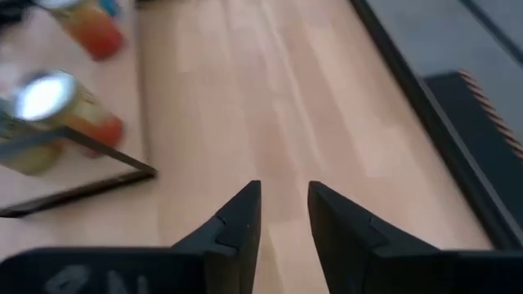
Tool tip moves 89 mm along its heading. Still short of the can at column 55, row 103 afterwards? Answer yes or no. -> yes
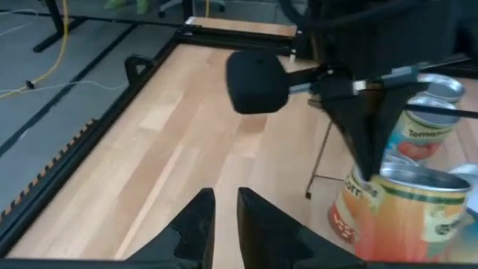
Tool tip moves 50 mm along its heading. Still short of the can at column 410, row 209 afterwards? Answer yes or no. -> yes
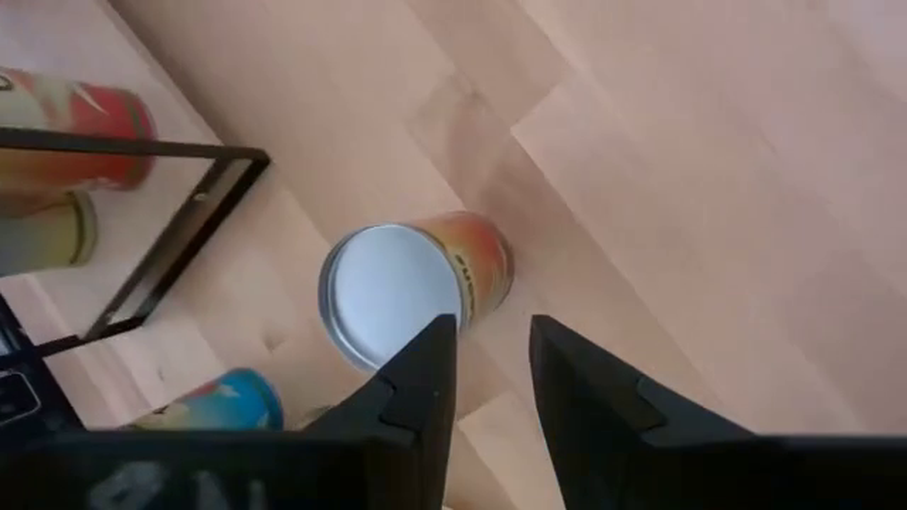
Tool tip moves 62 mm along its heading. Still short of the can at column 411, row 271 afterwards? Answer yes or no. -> yes
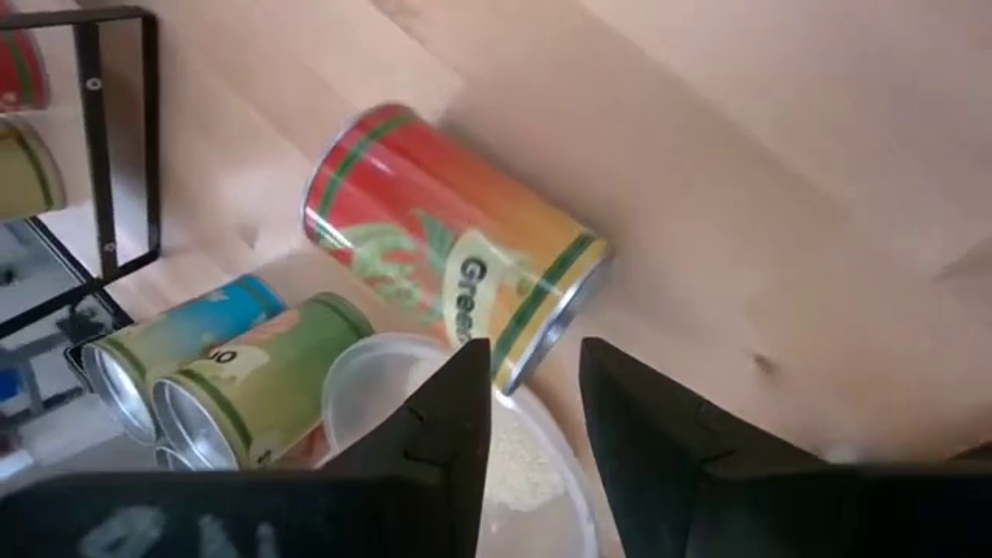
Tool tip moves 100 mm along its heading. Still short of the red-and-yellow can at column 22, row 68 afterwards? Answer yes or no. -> yes
